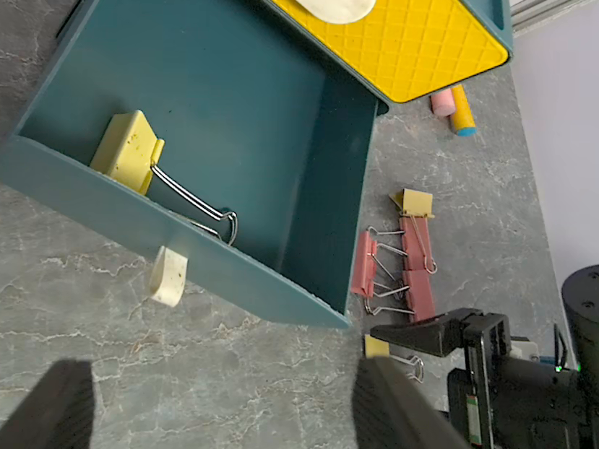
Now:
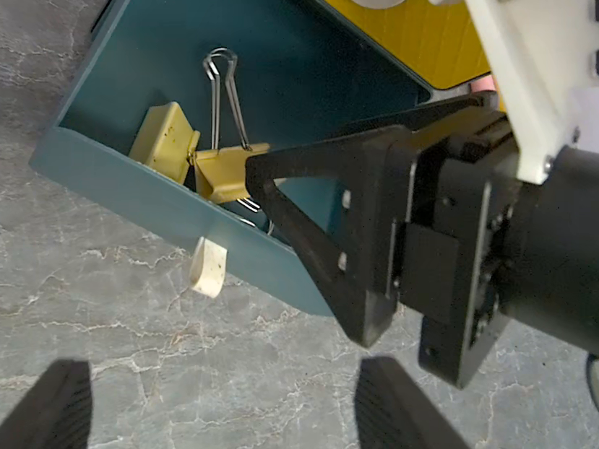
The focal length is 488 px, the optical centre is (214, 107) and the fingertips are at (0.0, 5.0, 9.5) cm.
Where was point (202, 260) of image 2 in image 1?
[162, 269]
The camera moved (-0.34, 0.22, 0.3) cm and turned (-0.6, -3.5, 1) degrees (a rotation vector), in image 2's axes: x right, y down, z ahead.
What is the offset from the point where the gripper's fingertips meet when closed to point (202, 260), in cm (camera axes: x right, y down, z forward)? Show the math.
In image 1: (162, 269)
Lens distortion: small
Without the rotation = (162, 269) rotated by (0.6, 3.5, -1) degrees = (195, 263)
Disparity in x = 195 - 202 = -7 px, too small to triangulate
Depth by eye ~ 22.4 cm
Right of the camera ~ -0.6 cm
Down from the camera ~ 6.6 cm
Offset = (right, down, depth) - fingertips = (-0.6, 6.6, 22.4) - (0.0, 5.0, 9.5) = (-0.6, 1.6, 12.9) cm
Is that point where the fingertips would close? no
